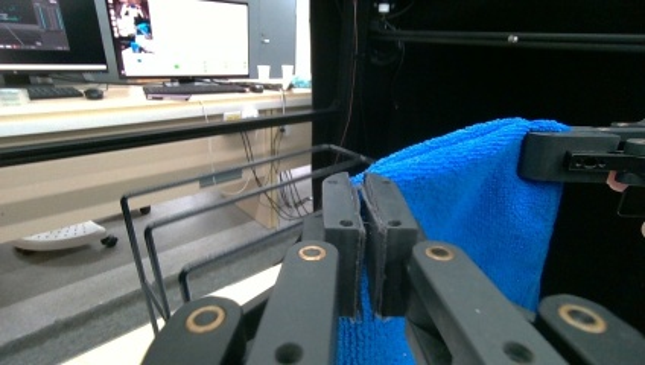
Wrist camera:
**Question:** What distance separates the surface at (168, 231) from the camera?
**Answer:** 1752 millimeters

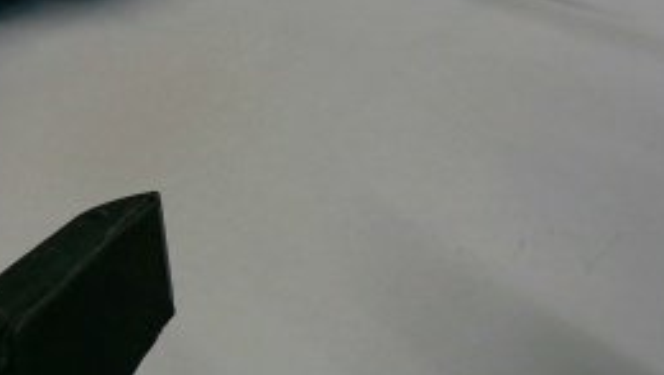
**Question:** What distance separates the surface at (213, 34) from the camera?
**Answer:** 261 millimeters

